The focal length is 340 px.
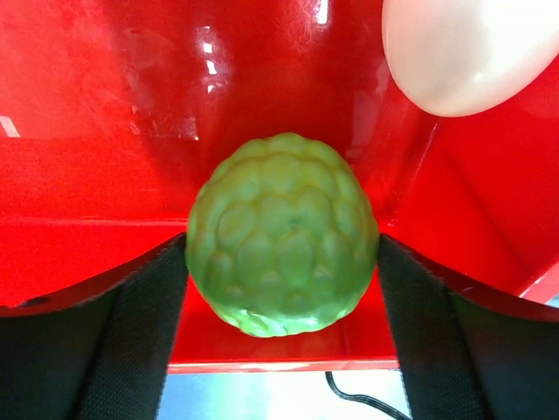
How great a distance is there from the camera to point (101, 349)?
7.9 cm

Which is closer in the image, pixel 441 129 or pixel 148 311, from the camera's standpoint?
pixel 148 311

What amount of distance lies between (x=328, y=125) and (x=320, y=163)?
30 millimetres

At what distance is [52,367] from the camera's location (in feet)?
0.207

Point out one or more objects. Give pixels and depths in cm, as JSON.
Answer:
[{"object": "red tray", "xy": [105, 105], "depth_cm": 13.9}]

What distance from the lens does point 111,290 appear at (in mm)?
86

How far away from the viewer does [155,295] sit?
0.110 meters

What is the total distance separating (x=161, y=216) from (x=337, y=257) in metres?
0.108

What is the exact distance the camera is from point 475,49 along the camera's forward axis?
98mm

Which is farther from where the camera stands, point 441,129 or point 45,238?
point 45,238

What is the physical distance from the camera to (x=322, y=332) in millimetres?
153

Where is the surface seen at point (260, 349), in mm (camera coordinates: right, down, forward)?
(-9, 65, 148)

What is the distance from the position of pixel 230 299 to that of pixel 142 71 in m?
0.092

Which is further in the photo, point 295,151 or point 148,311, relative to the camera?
point 295,151

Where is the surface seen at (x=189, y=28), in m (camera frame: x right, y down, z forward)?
(-0.033, -0.062, 0.121)

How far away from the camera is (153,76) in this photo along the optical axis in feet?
0.437

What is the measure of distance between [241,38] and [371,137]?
0.071 m

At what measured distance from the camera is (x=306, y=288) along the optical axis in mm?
114
